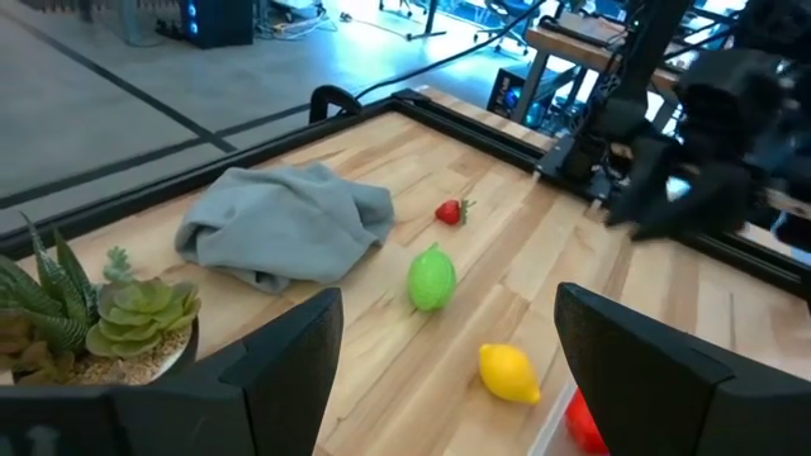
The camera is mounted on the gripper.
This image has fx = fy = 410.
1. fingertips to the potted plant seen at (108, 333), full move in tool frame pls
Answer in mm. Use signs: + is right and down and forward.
-204, 95, 125
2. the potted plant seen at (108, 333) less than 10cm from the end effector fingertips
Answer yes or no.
no
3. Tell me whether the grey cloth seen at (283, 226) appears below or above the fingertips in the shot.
above
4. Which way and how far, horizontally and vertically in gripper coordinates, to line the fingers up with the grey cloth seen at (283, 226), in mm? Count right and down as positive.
-138, 79
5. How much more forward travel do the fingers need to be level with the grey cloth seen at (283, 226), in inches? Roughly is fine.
11
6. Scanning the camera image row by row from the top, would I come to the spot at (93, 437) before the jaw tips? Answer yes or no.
no
